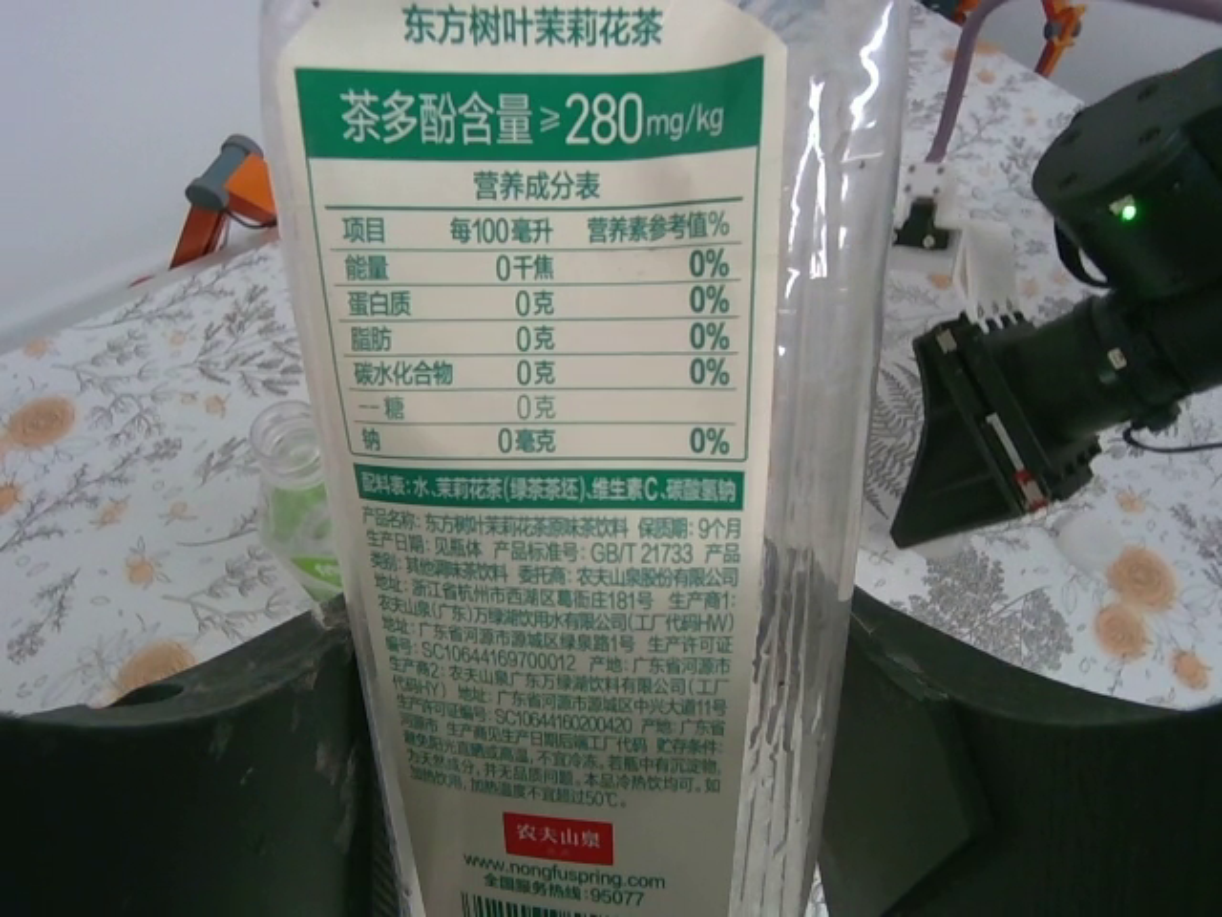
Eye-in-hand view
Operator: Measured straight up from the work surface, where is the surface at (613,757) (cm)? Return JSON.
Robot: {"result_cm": 32.0}
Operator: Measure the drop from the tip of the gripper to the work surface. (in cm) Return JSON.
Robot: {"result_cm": 26.8}
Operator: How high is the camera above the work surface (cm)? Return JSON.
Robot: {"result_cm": 40.6}
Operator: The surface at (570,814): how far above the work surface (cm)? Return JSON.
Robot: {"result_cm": 31.3}
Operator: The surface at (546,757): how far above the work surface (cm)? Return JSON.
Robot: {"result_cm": 31.9}
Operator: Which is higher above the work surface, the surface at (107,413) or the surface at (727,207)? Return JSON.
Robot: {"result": "surface at (727,207)"}
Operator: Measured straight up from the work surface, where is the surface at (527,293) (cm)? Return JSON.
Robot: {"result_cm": 35.6}
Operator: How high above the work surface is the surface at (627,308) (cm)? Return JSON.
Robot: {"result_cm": 35.5}
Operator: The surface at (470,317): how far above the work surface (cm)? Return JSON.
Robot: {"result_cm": 35.4}
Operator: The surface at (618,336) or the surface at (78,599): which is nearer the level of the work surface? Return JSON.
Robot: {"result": "surface at (78,599)"}
